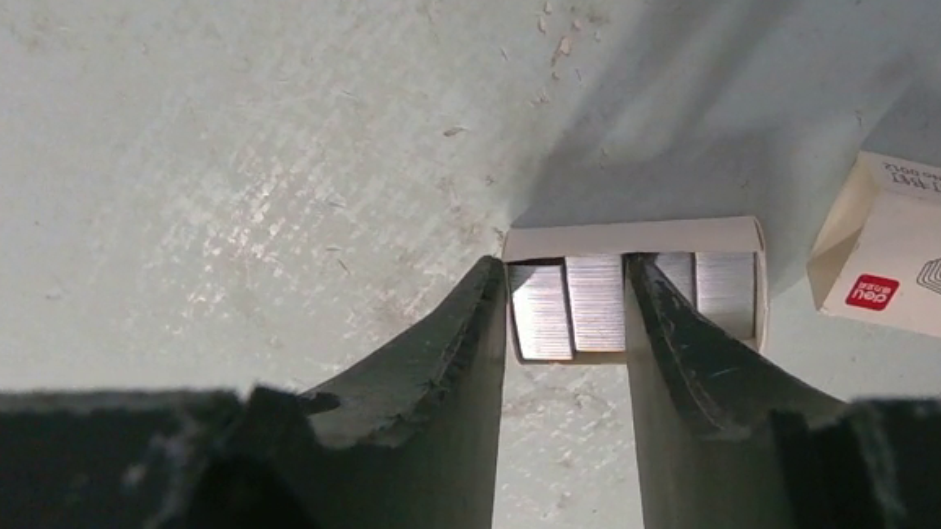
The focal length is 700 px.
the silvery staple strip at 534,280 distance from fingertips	0.007 m
